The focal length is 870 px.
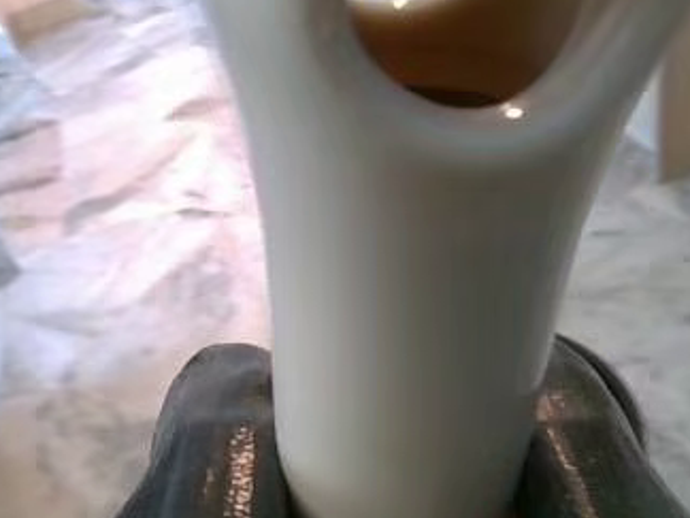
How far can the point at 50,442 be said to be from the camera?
3.797ft

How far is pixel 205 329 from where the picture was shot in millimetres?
1286

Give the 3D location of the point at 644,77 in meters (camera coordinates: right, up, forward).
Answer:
(0.024, 0.015, 0.072)

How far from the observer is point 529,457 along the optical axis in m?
0.071

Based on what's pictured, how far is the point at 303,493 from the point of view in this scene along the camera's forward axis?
67 mm

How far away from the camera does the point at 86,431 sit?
1158 mm

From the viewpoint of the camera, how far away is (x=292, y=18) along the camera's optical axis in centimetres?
6.7

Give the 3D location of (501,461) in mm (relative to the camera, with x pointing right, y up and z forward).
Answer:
(12, -16, 65)

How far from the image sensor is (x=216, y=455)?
0.223 feet

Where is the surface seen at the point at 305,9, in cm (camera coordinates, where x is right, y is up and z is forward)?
(-0.3, 1.9, 6.7)

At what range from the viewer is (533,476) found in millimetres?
69

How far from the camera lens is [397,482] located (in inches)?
2.48
